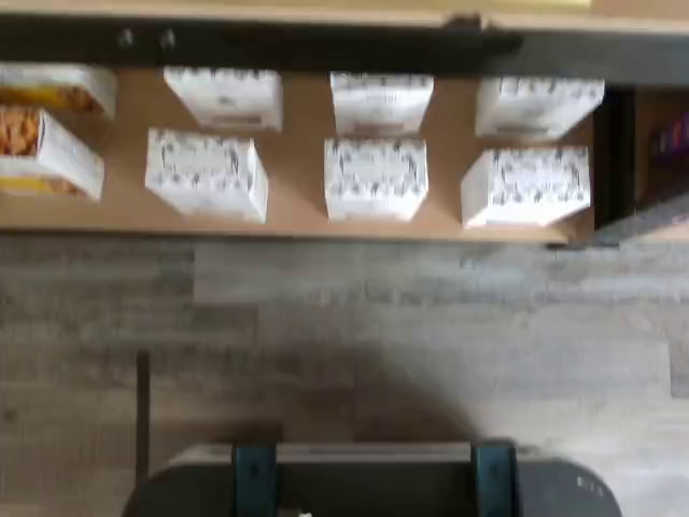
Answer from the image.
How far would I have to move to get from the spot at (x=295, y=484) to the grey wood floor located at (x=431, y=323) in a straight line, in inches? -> 15.8 in
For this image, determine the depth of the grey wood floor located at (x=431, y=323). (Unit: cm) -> 98.5 cm
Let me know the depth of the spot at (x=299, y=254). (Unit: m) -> 0.994 m
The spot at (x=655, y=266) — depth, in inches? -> 39.1 in
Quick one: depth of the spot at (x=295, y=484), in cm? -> 64.9 cm
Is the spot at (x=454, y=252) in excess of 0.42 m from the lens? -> yes
